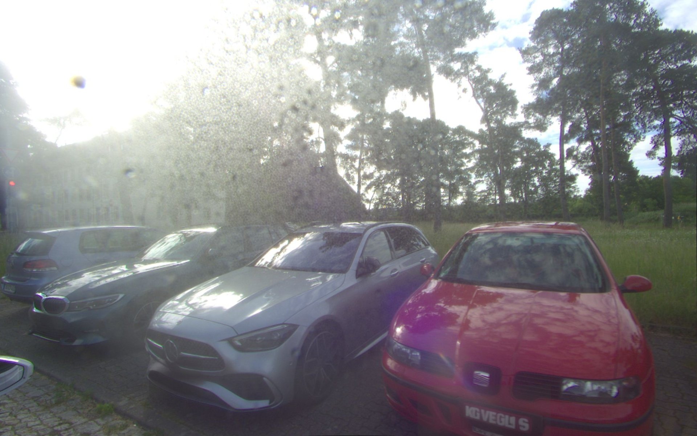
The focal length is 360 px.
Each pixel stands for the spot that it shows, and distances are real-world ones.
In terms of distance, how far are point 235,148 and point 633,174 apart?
48.5 metres

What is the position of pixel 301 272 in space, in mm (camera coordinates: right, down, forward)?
(-501, 490, 3776)

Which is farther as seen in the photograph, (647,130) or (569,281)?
(647,130)

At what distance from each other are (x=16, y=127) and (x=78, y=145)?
1606 centimetres

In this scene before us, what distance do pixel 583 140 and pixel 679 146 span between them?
9.77m

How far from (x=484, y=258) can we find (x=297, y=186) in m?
7.02

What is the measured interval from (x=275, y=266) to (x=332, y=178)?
9465 mm

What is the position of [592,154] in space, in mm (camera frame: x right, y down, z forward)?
(30890, -8578, 45172)

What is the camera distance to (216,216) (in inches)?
2582

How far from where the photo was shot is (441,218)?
23699 mm

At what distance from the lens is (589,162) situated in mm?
46683

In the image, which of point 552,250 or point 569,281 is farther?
point 552,250

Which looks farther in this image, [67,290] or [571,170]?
[571,170]

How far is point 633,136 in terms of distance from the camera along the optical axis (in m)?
38.9

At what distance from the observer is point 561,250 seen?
150 inches

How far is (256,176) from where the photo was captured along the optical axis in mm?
25347

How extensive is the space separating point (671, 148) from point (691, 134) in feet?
11.1

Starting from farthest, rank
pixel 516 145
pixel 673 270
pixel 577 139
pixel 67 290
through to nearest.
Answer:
pixel 516 145, pixel 577 139, pixel 673 270, pixel 67 290

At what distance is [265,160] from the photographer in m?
25.9

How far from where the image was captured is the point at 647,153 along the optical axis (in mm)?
33908

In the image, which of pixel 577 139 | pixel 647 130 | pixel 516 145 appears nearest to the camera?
pixel 647 130

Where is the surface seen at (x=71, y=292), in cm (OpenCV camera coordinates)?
(-322, 75, 414)

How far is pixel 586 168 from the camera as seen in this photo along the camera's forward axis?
47200 millimetres
